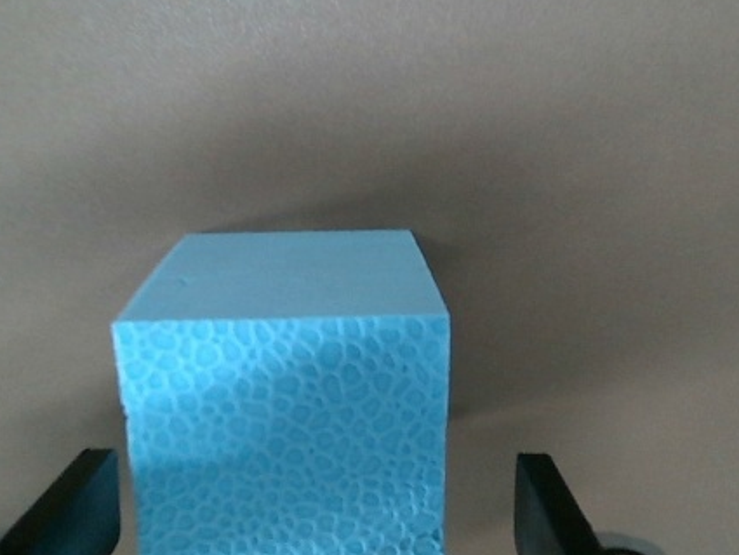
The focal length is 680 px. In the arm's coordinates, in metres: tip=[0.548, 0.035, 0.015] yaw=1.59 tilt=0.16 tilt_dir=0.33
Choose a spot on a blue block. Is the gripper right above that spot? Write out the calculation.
Blue block: pixel (284, 456)
Going straight down, the gripper lands at: (319, 466)
Error right in the image: about -0.005 m
Error up in the image: about 0.027 m
Image right, in the arm's axes = (cos(yaw), sin(yaw)) = (cos(1.59), sin(1.59)) = (-0.019, 1.000)
Image up, in the arm's axes = (-sin(yaw), cos(yaw)) = (-1.000, -0.019)
Move = error right * image right + error up * image up = -0.005 * (-0.019, 1.000) + 0.027 * (-1.000, -0.019) = (-0.027, -0.006) m
Target = tip + move = (0.548, 0.035) + (-0.027, -0.006) = (0.521, 0.029) m
Distance to move = sqrt((-0.027)^2 + (-0.006)^2) = 0.028 m
Lined up (within 0.02 m)? 0.028 >= 0.02, so no
